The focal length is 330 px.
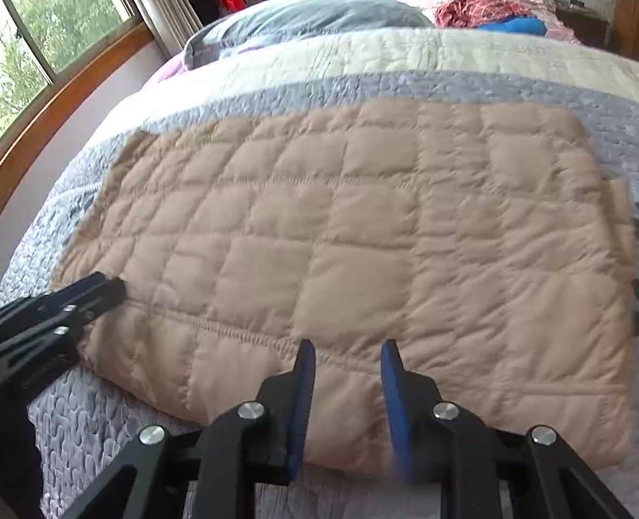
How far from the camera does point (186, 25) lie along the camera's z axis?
145.8 centimetres

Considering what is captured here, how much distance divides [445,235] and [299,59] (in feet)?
1.45

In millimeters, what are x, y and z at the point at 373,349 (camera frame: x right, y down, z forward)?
(25, 42, 148)

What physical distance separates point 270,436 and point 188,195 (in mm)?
229

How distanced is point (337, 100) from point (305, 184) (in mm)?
190

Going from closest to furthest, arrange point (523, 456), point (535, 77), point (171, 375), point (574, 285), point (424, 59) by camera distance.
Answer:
point (523, 456), point (574, 285), point (171, 375), point (535, 77), point (424, 59)

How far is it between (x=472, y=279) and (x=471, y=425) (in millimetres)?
99

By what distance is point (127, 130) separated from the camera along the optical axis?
1.728ft

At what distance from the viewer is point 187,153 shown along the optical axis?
29.8 centimetres

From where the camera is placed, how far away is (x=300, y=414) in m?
0.08

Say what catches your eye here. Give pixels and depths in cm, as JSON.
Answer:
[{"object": "tan quilted jacket", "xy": [374, 241], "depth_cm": 17.7}]

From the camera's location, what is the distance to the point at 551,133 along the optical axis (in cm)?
18.2

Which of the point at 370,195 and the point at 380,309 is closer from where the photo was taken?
the point at 380,309

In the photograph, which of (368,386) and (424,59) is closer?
(368,386)

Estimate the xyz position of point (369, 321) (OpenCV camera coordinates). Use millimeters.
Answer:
(24, 30, 155)

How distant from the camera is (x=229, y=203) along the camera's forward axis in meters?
0.23

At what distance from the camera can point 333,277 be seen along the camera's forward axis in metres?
0.17

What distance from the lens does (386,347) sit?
0.353ft
